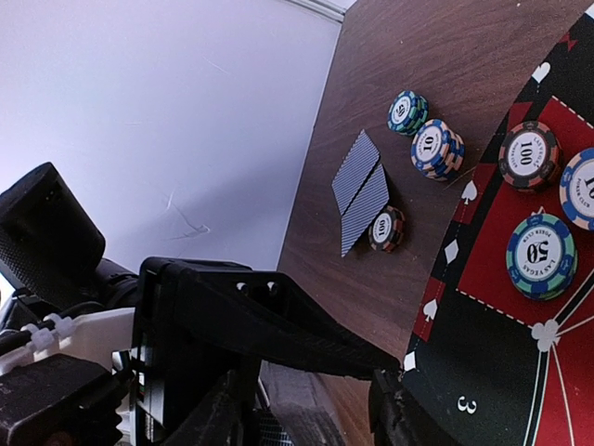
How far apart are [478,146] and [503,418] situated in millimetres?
172

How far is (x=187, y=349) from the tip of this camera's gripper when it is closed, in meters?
0.047

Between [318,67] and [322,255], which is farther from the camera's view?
[318,67]

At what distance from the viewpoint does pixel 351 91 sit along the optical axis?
0.418 meters

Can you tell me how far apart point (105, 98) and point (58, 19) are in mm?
222

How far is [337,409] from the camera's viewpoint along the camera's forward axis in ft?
0.872

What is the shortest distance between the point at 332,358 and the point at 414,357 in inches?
5.33

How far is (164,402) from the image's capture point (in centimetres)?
10.1

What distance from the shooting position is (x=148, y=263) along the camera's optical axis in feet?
0.378

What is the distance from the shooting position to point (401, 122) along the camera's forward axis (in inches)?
10.16

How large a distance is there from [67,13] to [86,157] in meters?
0.311

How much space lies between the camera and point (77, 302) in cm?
13.9

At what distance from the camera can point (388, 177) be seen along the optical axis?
0.955 feet

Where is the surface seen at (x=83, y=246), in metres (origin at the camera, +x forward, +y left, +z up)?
(0.141, 0.117, -0.014)

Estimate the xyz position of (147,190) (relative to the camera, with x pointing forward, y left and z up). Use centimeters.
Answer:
(51.3, 27.5, 5.4)

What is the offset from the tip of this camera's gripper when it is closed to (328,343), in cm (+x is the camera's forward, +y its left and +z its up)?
(0.9, -0.7, 1.3)

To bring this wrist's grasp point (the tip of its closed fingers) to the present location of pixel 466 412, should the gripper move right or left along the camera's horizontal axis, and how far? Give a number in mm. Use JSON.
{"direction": "right", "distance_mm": 95}

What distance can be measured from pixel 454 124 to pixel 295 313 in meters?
0.188

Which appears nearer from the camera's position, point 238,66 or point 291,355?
point 291,355

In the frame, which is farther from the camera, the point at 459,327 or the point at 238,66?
the point at 238,66

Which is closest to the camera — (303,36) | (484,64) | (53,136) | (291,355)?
(291,355)

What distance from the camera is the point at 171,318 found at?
0.103 m

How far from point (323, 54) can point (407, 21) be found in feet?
0.992

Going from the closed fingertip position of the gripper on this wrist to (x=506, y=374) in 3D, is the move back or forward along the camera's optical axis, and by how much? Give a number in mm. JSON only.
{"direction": "forward", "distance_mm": 37}

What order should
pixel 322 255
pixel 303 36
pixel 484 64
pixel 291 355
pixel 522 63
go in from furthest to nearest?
pixel 303 36 > pixel 322 255 > pixel 484 64 > pixel 522 63 > pixel 291 355

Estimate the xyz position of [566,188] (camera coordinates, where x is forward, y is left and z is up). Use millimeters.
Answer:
(114, -128, 16)

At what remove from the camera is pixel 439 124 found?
205mm
